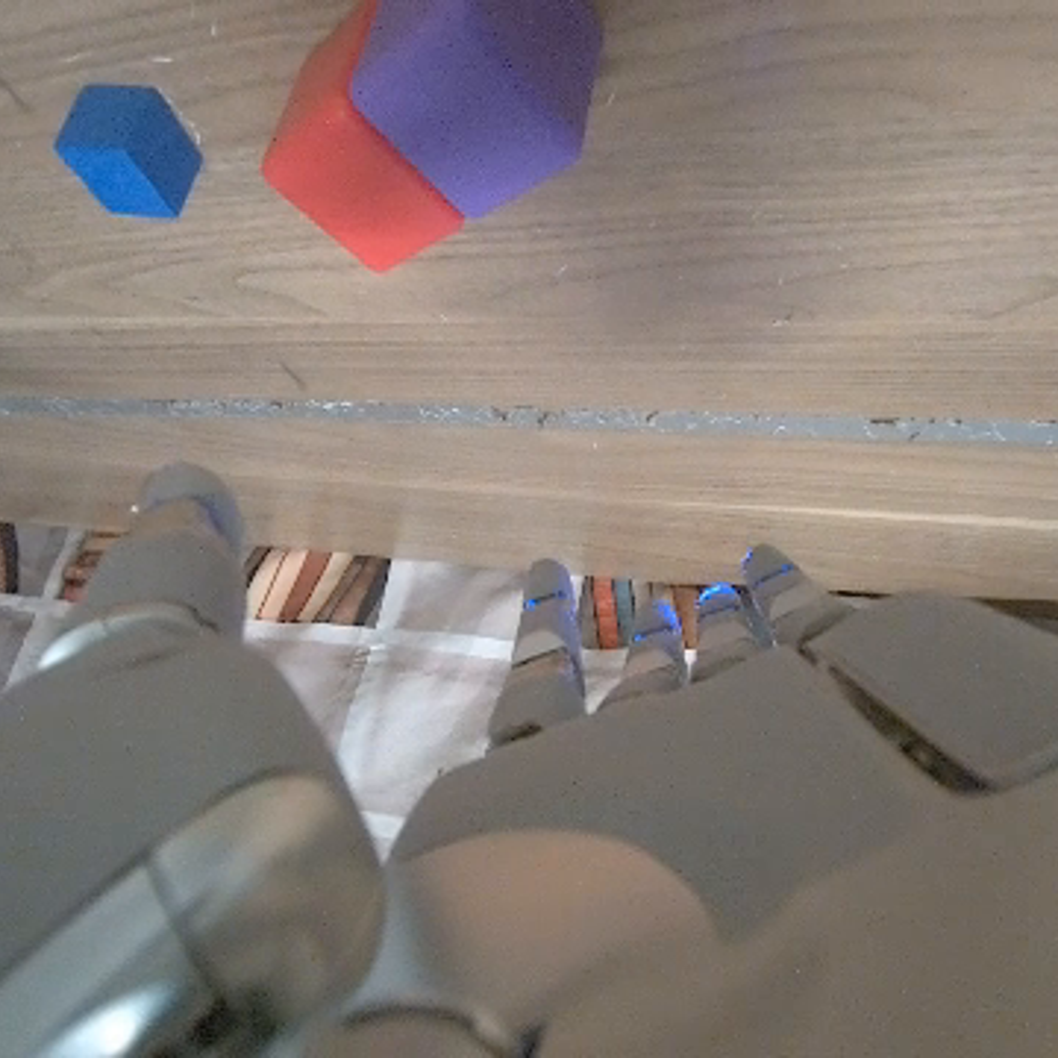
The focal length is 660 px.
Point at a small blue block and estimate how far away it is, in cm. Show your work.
Location: (130, 154)
Endpoints: (101, 207), (159, 91)
Apparent size = √((159 - 101)² + (207 - 91)²) = 130 px
True size ≈ 3.9 cm
Depth = focal length × true size / apparent size = 660 × 3.9 / 130 = 19.8 cm
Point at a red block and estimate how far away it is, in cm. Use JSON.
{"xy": [362, 180], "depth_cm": 16.4}
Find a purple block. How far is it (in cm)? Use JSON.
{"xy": [474, 72], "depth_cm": 13.7}
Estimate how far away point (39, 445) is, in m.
0.51
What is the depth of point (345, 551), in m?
0.65
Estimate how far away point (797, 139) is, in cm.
19.0
